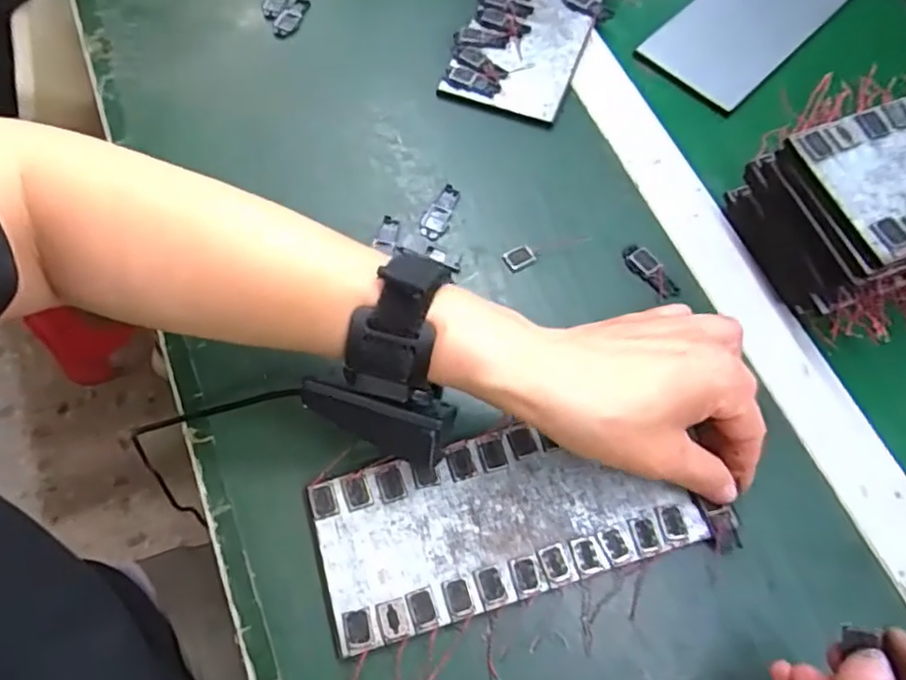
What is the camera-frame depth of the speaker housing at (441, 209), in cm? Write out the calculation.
Opposite edges: (459, 191), (423, 236)
Real size across the line of sight: about 3.6 cm
Apparent size = sqrt((459 - 423)^2 + (236 - 191)^2) = 58 px
Focal length: about 660 px
Distance from the camera = focal length * real size / apparent size = 660 * 3.6 / 58 = 41.0 cm
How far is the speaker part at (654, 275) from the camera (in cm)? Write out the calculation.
Opposite edges: (625, 248), (677, 296)
Real size across the line of sight: about 4.3 cm
Apparent size = sqrt((677 - 625)^2 + (296 - 248)^2) = 71 px
Distance from the camera = focal length * real size / apparent size = 660 * 4.3 / 71 = 40.0 cm
